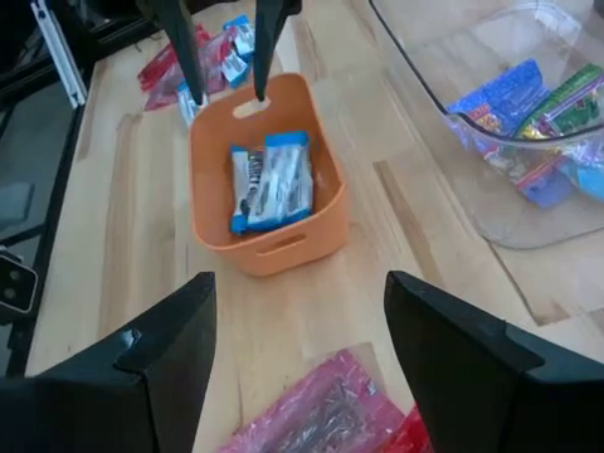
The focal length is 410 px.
- pixel column 147, row 55 depth: 568 millimetres.
- pixel column 49, row 232 range from camera: 409 millimetres.
- spatial distance pixel column 147, row 55 to pixel column 439, row 152: 453 millimetres.
- larger camera distance pixel column 568, row 215 or pixel column 19, row 254: Pixel column 19, row 254.
- pixel column 25, row 420 depth from viewpoint: 32 millimetres.
- pixel column 439, row 152 camera depth: 314 millimetres.
